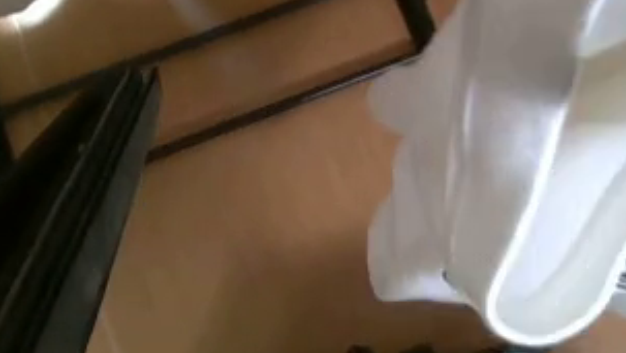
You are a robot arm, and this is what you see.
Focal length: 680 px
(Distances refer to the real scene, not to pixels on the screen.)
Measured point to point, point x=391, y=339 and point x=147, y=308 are 38.6 cm apart.
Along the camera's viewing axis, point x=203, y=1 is 115.9 cm out.
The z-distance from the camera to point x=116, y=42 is 115.3 cm.
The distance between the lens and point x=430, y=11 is 113.5 cm.
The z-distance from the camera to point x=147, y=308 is 109.5 cm.
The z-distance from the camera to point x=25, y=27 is 116.4 cm.
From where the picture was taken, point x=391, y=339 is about 106.8 cm away.
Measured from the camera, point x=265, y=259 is 109.7 cm away.
